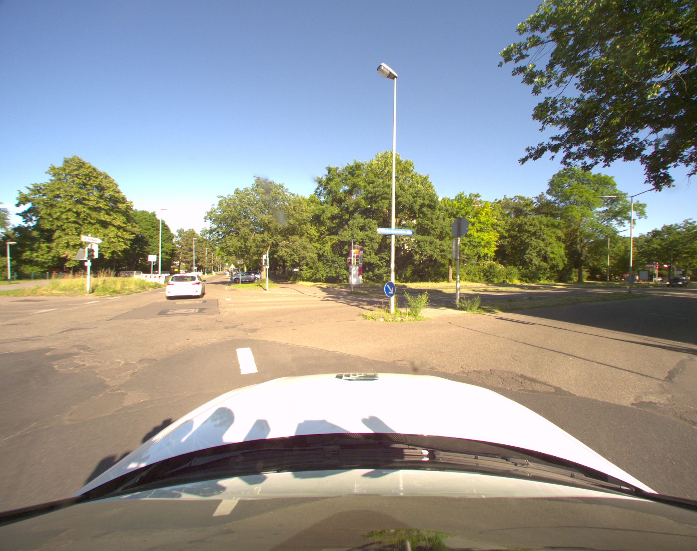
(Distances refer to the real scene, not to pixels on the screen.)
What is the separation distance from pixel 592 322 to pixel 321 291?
16.9 m

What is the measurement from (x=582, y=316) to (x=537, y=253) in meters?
41.6

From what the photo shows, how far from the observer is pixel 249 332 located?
6711mm

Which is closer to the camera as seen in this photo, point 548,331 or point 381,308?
point 548,331

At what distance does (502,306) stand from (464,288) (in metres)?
16.9

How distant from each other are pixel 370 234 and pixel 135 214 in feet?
183

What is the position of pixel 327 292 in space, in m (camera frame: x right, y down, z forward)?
(-2.14, 1.52, 21.33)

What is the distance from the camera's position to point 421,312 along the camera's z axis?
10271 mm

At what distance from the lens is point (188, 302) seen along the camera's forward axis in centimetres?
1303

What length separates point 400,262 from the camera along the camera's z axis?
40.2 metres

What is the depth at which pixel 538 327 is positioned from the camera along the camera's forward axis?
320 inches

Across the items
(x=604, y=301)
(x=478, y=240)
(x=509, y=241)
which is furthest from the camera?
(x=509, y=241)

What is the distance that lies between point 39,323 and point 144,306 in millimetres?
3503

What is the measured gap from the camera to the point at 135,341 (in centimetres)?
554

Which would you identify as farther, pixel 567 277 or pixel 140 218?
pixel 140 218

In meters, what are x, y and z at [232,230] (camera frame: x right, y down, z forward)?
(-12.70, -4.46, 27.29)

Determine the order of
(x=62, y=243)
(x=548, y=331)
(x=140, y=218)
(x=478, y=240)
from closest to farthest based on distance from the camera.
(x=548, y=331)
(x=478, y=240)
(x=62, y=243)
(x=140, y=218)

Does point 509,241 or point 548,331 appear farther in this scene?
point 509,241

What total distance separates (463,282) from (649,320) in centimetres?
2948

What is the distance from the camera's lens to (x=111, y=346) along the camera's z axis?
5.23 m

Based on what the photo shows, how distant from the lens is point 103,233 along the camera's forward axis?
39.9m

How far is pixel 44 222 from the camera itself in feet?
116

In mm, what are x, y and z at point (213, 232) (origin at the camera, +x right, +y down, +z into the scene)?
(-14530, -4250, 27071)
